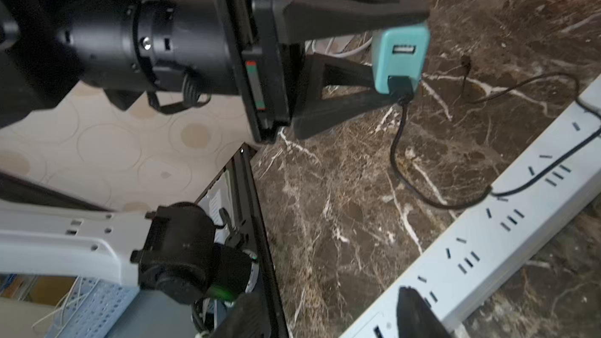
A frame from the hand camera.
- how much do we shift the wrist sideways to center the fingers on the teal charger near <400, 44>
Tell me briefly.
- Around 1.5 inches to the right.
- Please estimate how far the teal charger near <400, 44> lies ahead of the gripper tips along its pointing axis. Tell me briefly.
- Roughly 3.8 inches.
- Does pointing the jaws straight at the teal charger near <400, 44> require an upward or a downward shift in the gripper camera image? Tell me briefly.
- Head up to aim at the teal charger near <400, 44>.
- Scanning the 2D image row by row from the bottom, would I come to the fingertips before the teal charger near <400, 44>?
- Yes.
